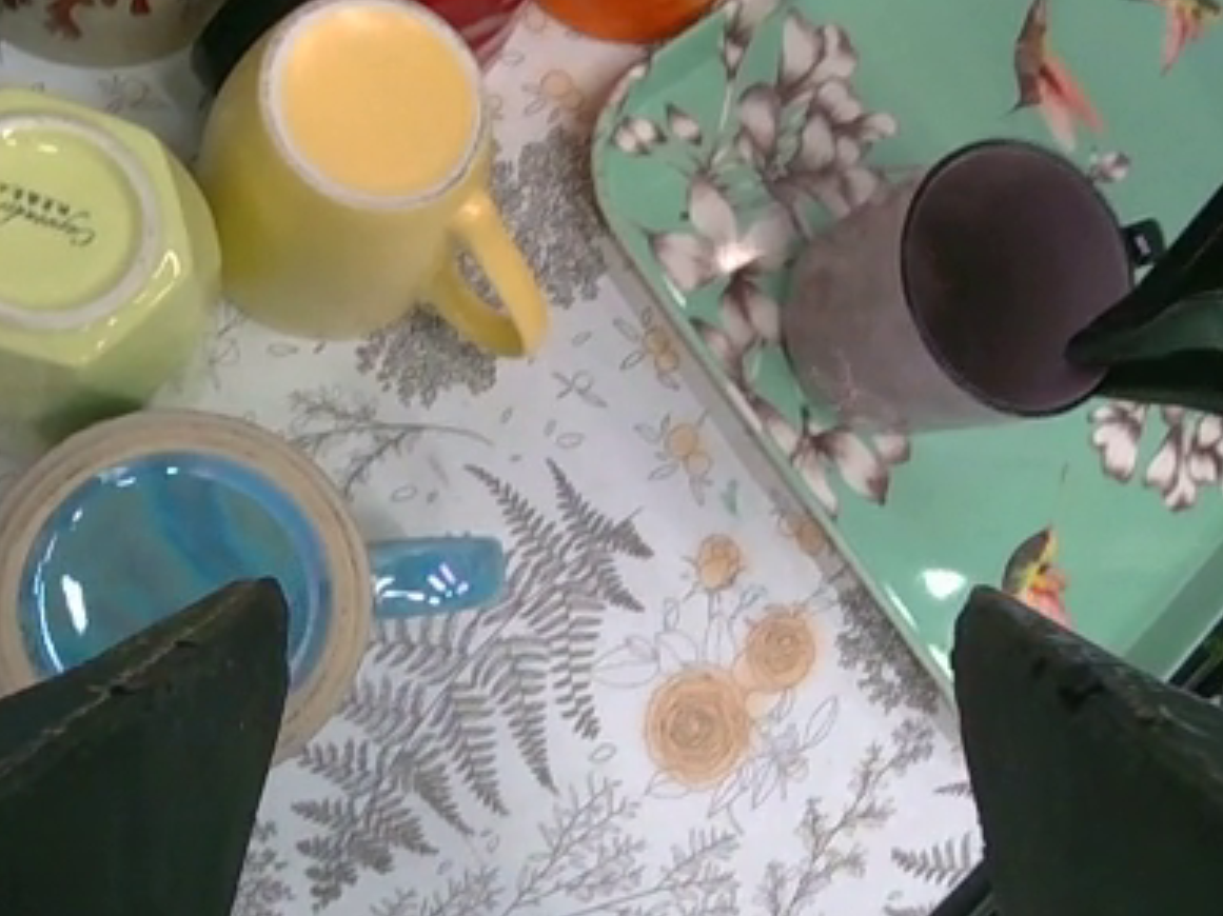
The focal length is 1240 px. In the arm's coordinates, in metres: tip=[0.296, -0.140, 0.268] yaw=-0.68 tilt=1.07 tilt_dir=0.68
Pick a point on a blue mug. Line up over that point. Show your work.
Blue mug: pixel (162, 506)
Spot straight below the gripper: (389, 631)
Offset right in the picture ≈ -0.051 m
Offset up in the picture ≈ 0.025 m
Picture right, in the arm's axes = (cos(yaw), sin(yaw)) = (cos(-0.68), sin(-0.68)) = (0.778, -0.629)
Picture up, in the arm's axes = (-sin(yaw), cos(yaw)) = (0.629, 0.778)
Move = offset right × picture right + offset up × picture up = -0.051 × (0.778, -0.629) + 0.025 × (0.629, 0.778) = (-0.024, 0.052) m
Goal = tip + move = (0.296, -0.140) + (-0.024, 0.052) = (0.272, -0.088) m
Distance to move = √((-0.024)² + 0.052²) = 0.057 m
Lined up to begin with (within 0.02 m)? 0.057 ≥ 0.02, so no
